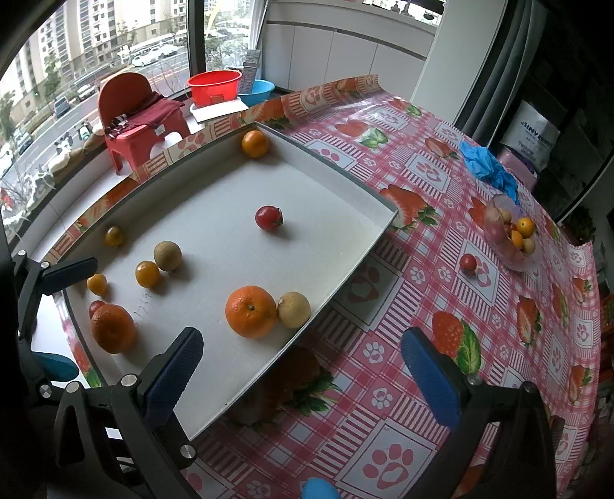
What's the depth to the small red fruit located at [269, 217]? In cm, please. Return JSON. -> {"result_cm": 20.7}
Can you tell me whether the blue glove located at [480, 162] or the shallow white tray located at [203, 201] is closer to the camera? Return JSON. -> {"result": "shallow white tray"}
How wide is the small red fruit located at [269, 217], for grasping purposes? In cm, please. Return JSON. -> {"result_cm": 2.5}
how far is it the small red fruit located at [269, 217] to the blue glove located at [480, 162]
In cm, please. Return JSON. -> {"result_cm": 44.2}
